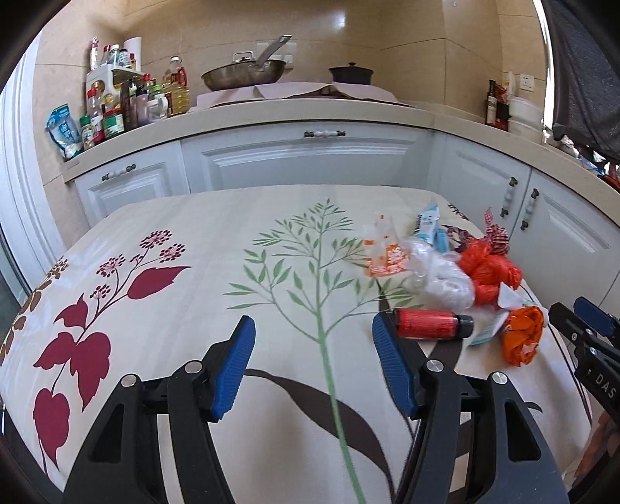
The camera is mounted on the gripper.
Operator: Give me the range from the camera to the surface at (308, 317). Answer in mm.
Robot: 195 mm
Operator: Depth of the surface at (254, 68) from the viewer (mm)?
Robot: 560 mm
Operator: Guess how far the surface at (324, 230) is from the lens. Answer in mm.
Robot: 310 mm
